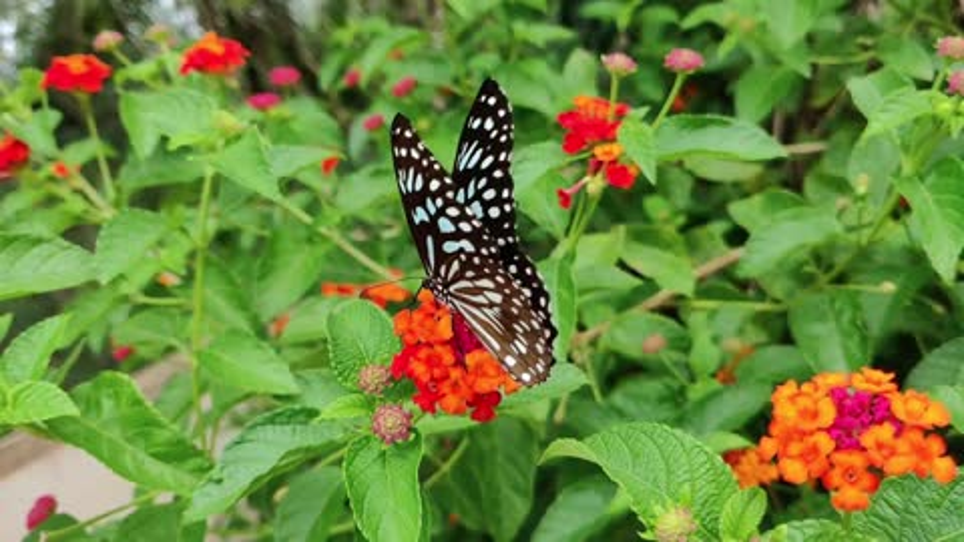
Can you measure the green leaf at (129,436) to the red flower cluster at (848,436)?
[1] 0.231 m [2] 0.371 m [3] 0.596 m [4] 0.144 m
[4] 0.144 m
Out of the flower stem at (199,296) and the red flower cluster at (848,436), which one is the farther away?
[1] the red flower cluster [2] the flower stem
[2] the flower stem
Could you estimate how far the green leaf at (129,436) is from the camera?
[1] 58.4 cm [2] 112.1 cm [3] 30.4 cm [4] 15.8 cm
[3] 30.4 cm
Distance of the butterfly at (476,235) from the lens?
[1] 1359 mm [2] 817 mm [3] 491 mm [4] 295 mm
[4] 295 mm
